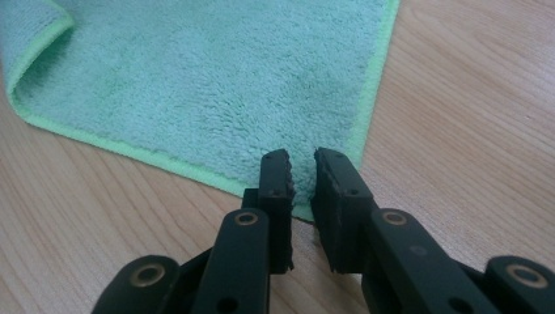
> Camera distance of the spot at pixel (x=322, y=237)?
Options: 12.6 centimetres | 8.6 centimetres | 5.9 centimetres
8.6 centimetres
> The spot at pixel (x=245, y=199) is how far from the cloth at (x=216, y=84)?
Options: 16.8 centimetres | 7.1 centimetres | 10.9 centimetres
7.1 centimetres
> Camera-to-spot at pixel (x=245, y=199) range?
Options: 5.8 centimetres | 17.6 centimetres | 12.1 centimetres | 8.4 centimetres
8.4 centimetres
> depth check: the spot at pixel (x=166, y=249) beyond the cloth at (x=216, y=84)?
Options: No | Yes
No
